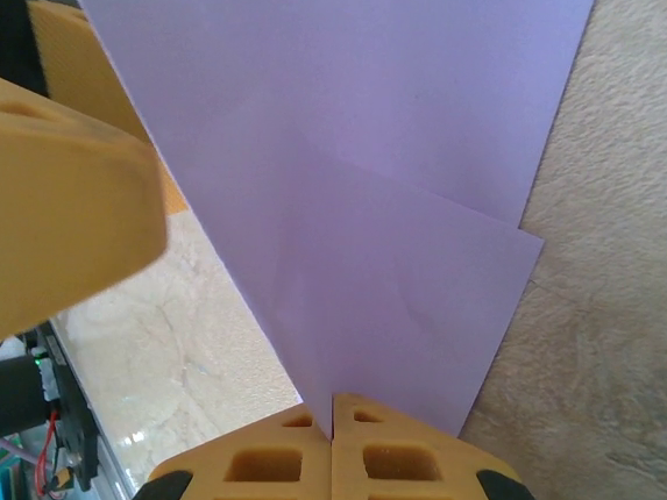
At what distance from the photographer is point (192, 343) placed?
7.21 inches

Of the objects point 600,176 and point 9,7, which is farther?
point 9,7

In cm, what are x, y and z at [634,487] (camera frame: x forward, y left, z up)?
(6.8, -4.5, -3.6)

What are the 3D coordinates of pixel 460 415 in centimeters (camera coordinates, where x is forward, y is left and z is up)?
(9.0, -2.5, -3.3)

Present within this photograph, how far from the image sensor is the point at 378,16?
0.296 ft

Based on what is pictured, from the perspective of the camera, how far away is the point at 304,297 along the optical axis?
0.348 ft

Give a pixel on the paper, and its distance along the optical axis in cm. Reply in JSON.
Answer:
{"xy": [359, 151], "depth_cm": 9.8}

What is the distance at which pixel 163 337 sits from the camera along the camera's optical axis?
0.21 m

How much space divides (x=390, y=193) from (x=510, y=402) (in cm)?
4.6

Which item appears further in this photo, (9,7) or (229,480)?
(9,7)

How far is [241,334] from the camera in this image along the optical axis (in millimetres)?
153

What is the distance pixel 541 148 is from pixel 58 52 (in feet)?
0.34

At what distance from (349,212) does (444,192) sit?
23mm

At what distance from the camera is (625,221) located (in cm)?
6.5

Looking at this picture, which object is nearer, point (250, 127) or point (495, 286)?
point (495, 286)

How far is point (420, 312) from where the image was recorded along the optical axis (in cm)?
9.2

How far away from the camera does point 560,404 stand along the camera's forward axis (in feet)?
0.25
